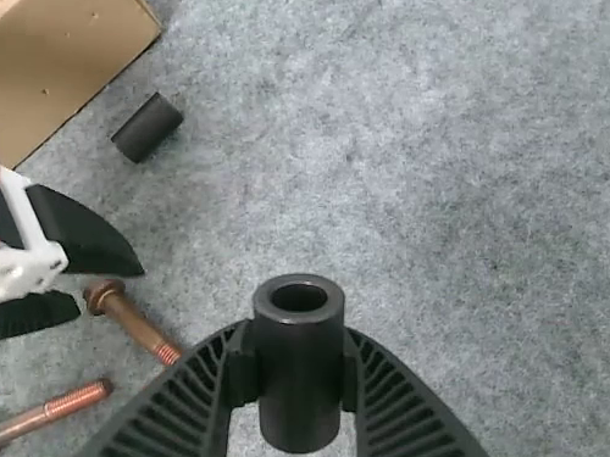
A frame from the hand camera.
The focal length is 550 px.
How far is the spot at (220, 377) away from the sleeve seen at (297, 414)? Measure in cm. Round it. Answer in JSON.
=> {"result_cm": 2}
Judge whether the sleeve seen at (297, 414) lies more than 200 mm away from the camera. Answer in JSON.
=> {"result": false}
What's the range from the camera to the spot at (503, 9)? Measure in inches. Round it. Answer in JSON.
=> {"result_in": 10}
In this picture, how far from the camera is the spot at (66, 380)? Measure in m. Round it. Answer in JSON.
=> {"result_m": 0.27}
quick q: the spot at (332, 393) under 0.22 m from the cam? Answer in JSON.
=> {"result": true}
